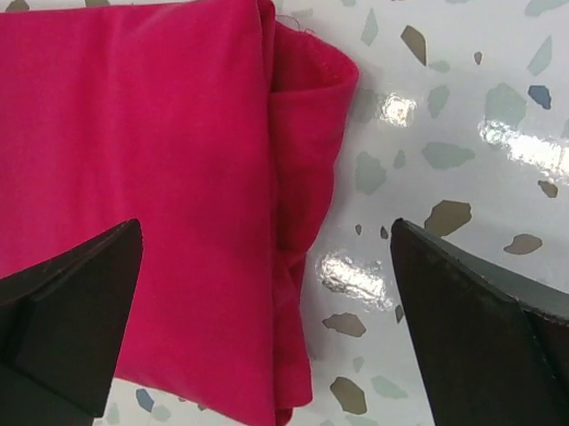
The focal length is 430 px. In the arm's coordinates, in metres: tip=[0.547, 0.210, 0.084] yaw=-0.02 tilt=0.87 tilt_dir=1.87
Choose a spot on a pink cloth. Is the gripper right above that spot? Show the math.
Pink cloth: at (188, 119)
Going straight down, the gripper lands at: (305, 210)
Offset right in the picture ≈ -0.048 m
Offset up in the picture ≈ 0.041 m
Picture right, in the arm's axes = (cos(yaw), sin(yaw)) = (cos(-0.02), sin(-0.02)) = (1.000, -0.020)
Picture up, in the arm's axes = (-sin(yaw), cos(yaw)) = (0.020, 1.000)
Move = offset right × picture right + offset up × picture up = -0.048 × (1.000, -0.020) + 0.041 × (0.020, 1.000) = (-0.047, 0.042) m
New position = tip + move = (0.547, 0.210) + (-0.047, 0.042) = (0.500, 0.252) m
Distance to move = √((-0.047)² + 0.042²) = 0.063 m
Lined up (within 0.02 m)? 0.063 ≥ 0.02, so no
